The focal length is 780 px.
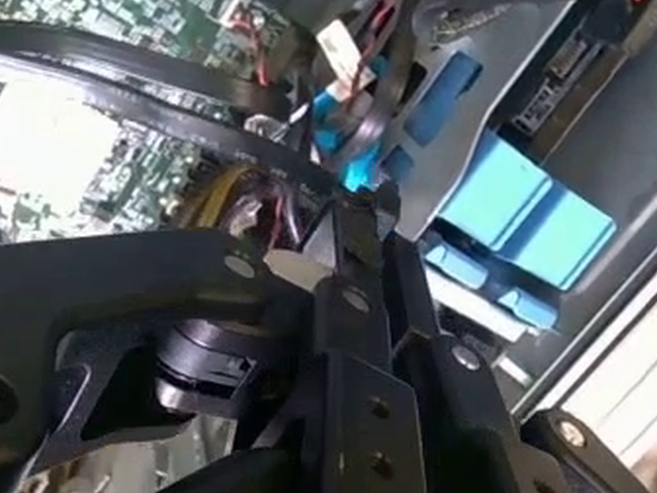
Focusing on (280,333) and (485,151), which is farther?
(485,151)

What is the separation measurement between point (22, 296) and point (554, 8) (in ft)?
0.560

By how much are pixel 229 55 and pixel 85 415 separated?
0.239 meters

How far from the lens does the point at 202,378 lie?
106 mm

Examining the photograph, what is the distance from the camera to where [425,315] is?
0.132 meters

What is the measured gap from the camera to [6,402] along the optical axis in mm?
71

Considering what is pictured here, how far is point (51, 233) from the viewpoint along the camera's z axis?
32.9 cm

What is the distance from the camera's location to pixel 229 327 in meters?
0.104

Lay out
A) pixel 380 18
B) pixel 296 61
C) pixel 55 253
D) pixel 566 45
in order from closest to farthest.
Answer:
1. pixel 55 253
2. pixel 566 45
3. pixel 380 18
4. pixel 296 61

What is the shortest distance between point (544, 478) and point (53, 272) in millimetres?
63

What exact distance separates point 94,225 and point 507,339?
0.181 meters

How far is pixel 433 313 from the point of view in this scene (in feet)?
0.438

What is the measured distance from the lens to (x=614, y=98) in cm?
27.8

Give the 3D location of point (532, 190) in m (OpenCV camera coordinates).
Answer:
(0.057, -0.015, 0.216)

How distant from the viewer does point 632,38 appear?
19.5 cm

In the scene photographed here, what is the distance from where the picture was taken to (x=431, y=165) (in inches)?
8.86

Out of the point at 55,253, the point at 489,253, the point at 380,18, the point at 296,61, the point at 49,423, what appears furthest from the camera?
the point at 296,61

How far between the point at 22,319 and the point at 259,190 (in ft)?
0.652

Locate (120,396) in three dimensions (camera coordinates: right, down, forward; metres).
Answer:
(-0.027, 0.019, 0.099)

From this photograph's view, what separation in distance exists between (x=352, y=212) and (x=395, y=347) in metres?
0.033

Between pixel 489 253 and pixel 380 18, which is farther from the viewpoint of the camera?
pixel 380 18

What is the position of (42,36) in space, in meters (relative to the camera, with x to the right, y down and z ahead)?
(-0.055, -0.040, 0.150)

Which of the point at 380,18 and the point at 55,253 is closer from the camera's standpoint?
the point at 55,253
